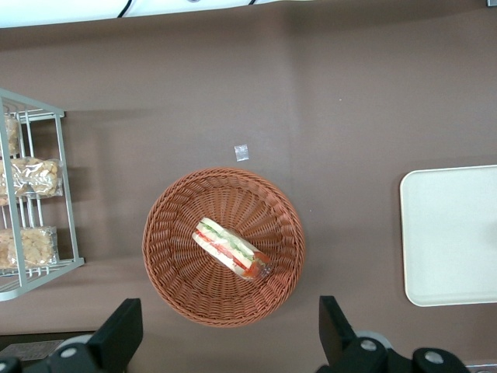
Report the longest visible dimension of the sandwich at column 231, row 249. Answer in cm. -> Best guess, 16.3cm.
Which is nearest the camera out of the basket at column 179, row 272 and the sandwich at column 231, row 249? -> The sandwich, by the look of it.
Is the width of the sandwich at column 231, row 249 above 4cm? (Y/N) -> Y
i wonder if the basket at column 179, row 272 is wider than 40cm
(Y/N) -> N
